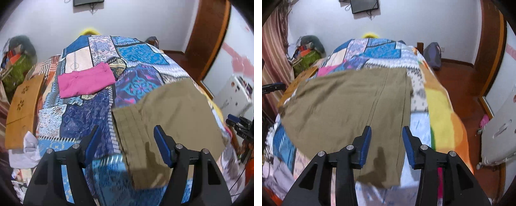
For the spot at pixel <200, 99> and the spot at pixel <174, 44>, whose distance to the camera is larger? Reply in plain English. Comparing the spot at pixel <174, 44> and the spot at pixel <200, 99>, the more distant object is the spot at pixel <174, 44>.
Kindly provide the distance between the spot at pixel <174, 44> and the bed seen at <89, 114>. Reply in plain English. The estimated distance from the bed seen at <89, 114> to the spot at pixel <174, 44> is 229.6 cm.
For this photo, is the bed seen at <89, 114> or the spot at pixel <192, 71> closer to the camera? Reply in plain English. Between the bed seen at <89, 114> and the spot at pixel <192, 71>, the one more in the foreground is the bed seen at <89, 114>.
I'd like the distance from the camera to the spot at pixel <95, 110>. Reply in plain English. The camera sees the spot at pixel <95, 110> at a depth of 27.3 cm.
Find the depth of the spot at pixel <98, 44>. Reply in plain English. From where the picture was taken, the spot at pixel <98, 44> is about 53.8 cm away.
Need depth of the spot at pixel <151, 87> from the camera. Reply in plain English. Looking through the camera, the spot at pixel <151, 87> is about 31.5 cm away.
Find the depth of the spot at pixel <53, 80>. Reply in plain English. The distance between the lens and the spot at pixel <53, 80> is 42.3 cm.
